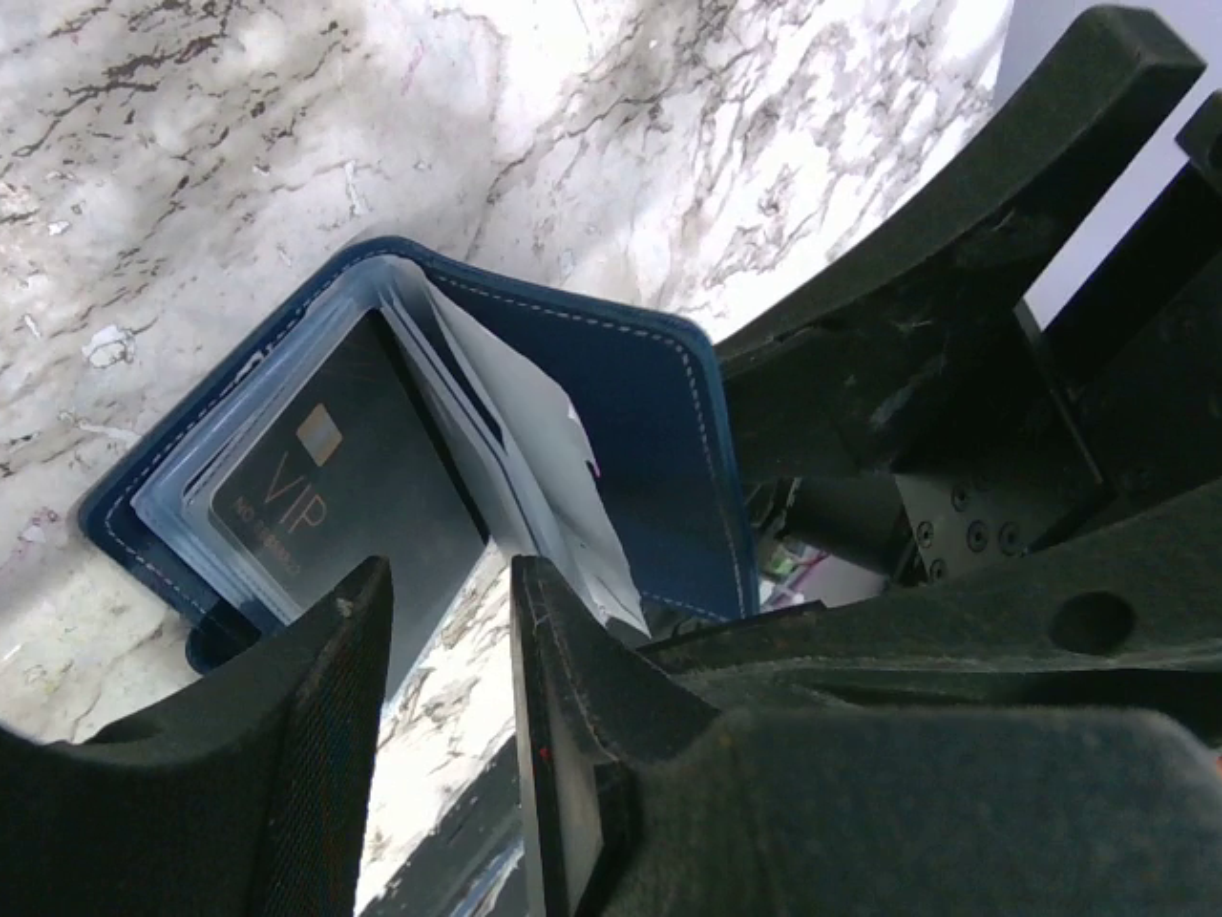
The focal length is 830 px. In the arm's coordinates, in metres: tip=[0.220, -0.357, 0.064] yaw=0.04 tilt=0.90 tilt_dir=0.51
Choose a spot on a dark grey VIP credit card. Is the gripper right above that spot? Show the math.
Dark grey VIP credit card: pixel (338, 491)
Spot straight below the gripper: (294, 487)
Gap right in the picture: about 0.012 m
Gap up in the picture: about -0.006 m
Picture right, in the arm's axes = (cos(yaw), sin(yaw)) = (cos(0.04), sin(0.04)) = (0.999, 0.040)
Picture up, in the arm's axes = (-sin(yaw), cos(yaw)) = (-0.040, 0.999)
Move = gap right * picture right + gap up * picture up = 0.012 * (0.999, 0.040) + (-0.006) * (-0.040, 0.999) = (0.012, -0.006) m
New position = tip + move = (0.220, -0.357) + (0.012, -0.006) = (0.232, -0.363) m
Distance to move = sqrt(0.012^2 + (-0.006)^2) = 0.013 m
Lined up (within 0.02 m)? 0.013 < 0.02, so yes
